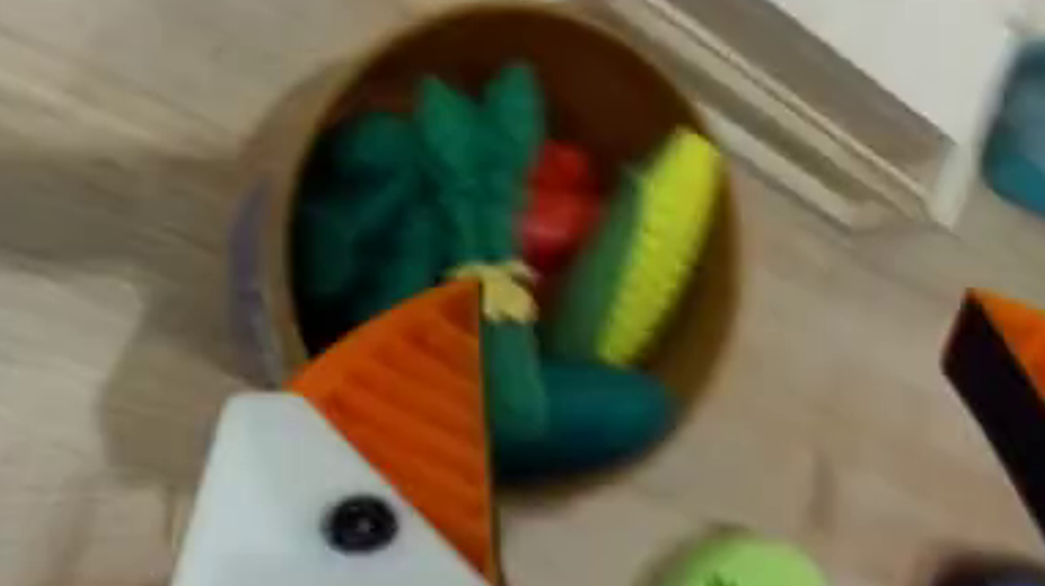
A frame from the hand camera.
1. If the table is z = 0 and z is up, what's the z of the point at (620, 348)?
about 3.6 inches
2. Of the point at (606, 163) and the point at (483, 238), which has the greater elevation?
the point at (483, 238)
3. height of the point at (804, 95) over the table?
about 1.1 inches
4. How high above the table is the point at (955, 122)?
about 2.0 inches
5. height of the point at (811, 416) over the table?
about 0.0 inches
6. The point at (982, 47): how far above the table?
about 2.0 inches
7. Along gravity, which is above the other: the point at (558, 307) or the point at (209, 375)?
the point at (558, 307)
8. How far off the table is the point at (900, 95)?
about 2.0 inches
